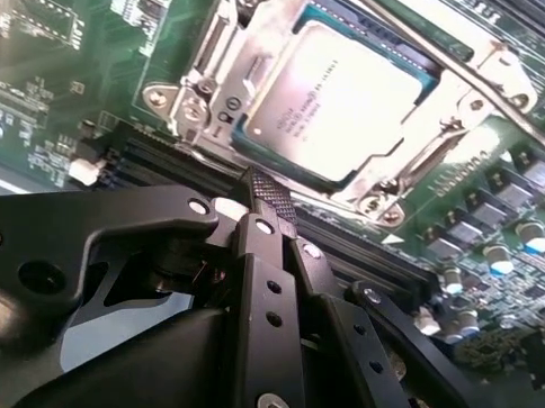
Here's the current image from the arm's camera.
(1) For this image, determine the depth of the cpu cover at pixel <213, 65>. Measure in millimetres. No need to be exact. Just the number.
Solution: 129
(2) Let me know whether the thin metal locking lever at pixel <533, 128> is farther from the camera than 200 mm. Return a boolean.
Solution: False
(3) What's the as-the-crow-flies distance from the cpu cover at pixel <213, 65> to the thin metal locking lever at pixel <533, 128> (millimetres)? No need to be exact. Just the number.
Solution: 97
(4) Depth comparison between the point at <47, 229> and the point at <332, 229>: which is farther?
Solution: point at <332, 229>
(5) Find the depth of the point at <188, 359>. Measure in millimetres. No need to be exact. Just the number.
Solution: 73
